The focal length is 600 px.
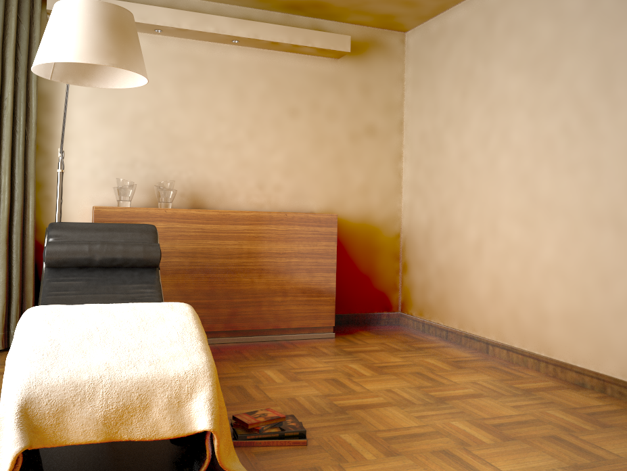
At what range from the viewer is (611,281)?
10.1 feet

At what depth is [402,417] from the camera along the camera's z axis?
8.78 ft

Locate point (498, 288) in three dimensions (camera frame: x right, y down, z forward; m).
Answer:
(1.20, 0.34, 3.91)

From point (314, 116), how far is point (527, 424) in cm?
289

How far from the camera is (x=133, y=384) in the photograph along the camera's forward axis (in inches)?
72.8

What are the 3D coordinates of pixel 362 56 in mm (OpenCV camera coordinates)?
(405, -1487, 4875)

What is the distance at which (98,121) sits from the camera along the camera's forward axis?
13.6 feet

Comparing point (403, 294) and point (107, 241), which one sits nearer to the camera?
point (107, 241)

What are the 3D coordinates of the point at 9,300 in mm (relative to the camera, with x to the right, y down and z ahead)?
(-1872, 395, 3708)

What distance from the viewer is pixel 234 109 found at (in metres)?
4.50

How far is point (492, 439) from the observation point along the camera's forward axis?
2439 millimetres

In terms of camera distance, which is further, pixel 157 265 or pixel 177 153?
pixel 177 153

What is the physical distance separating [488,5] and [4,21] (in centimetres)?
314

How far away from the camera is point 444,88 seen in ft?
14.7

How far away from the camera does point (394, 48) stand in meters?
4.98

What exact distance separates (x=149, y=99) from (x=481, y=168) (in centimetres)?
240

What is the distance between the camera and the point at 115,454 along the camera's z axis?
7.15 ft

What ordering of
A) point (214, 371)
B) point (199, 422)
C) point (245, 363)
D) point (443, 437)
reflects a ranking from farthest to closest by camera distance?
1. point (245, 363)
2. point (443, 437)
3. point (214, 371)
4. point (199, 422)

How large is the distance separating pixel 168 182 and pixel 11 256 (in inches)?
41.8

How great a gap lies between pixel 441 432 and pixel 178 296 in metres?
2.06

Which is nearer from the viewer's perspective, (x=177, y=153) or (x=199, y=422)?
(x=199, y=422)

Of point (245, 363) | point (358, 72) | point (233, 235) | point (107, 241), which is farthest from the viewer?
point (358, 72)

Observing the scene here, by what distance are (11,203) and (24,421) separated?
237 cm
